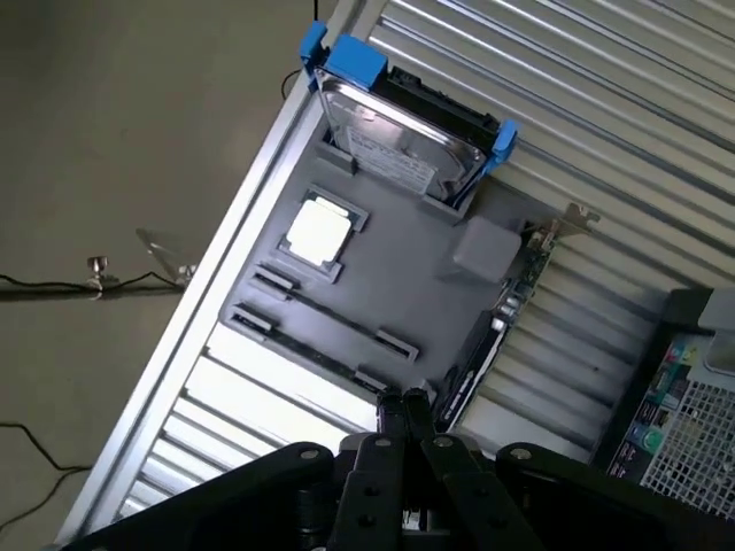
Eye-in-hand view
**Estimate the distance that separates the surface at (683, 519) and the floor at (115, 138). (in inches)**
Roughly 56.8 inches

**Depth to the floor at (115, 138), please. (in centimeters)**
Roughly 123.4 centimeters

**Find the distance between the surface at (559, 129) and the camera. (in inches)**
Roughly 15.0 inches

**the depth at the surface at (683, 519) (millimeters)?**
Roughly 81 millimeters

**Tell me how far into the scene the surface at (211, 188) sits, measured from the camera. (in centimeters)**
Roughly 122.1 centimeters

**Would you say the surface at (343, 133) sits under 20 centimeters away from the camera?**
Nope

